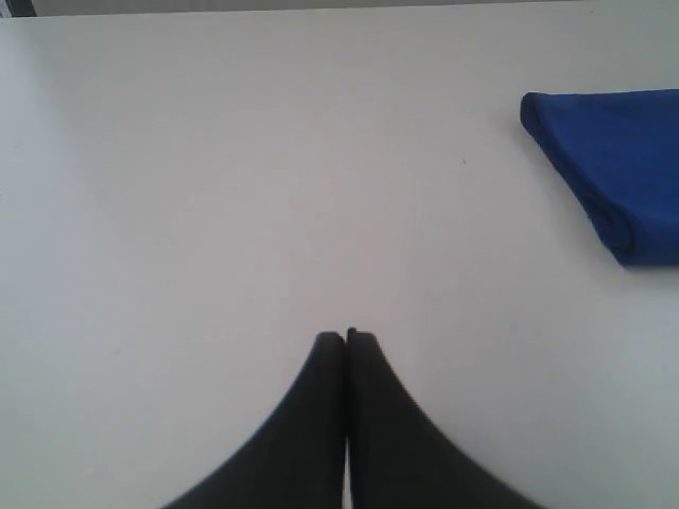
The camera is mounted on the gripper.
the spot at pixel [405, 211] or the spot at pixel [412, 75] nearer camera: The spot at pixel [405, 211]
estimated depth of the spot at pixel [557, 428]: 24.4 cm
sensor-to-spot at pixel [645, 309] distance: 29.7 cm
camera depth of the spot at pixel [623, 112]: 44.0 cm
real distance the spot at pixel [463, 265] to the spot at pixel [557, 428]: 10.9 cm
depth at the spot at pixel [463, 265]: 32.4 cm
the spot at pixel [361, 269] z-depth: 32.0 cm
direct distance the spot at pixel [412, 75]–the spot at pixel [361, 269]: 27.7 cm
